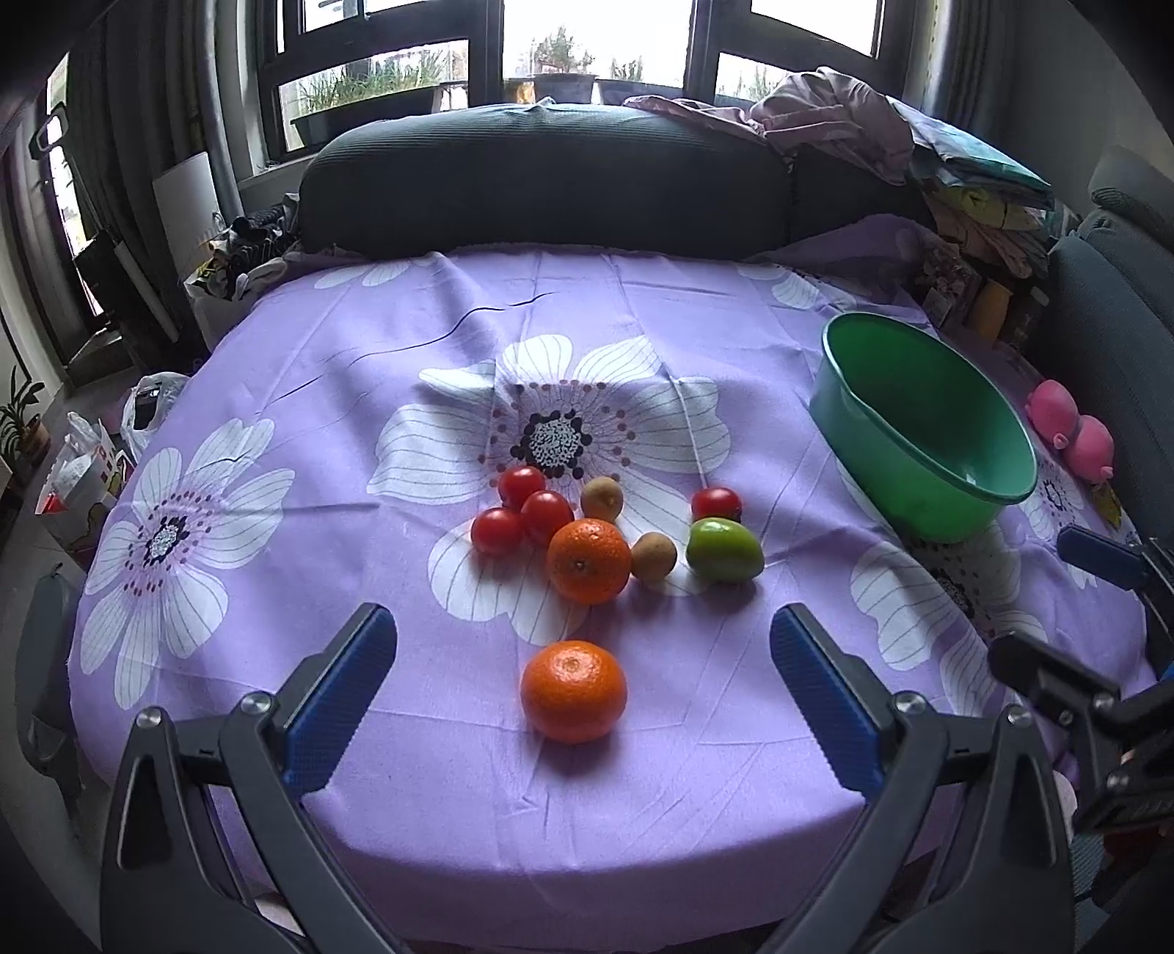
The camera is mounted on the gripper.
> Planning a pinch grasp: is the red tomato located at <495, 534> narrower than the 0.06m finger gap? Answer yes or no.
yes
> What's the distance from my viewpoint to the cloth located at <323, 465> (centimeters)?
26.5cm
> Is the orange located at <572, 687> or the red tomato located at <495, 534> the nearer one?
the orange
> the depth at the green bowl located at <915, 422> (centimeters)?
32.9cm
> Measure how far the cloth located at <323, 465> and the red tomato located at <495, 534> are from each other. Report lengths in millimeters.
137mm
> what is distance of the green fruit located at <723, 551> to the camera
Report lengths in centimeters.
22.4cm
